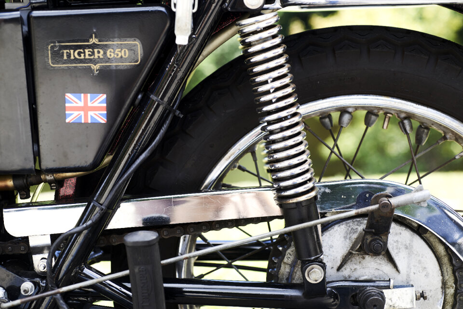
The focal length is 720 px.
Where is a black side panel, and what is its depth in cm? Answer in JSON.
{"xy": [88, 77], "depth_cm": 80.1}
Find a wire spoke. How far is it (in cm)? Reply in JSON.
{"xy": [237, 259], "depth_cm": 101.6}
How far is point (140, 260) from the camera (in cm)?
73.9
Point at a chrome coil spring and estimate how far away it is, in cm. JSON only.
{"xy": [277, 108], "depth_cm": 79.4}
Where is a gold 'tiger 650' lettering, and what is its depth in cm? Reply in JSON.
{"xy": [94, 53], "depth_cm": 79.6}
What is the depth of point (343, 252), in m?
0.881
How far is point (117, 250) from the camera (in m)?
0.946
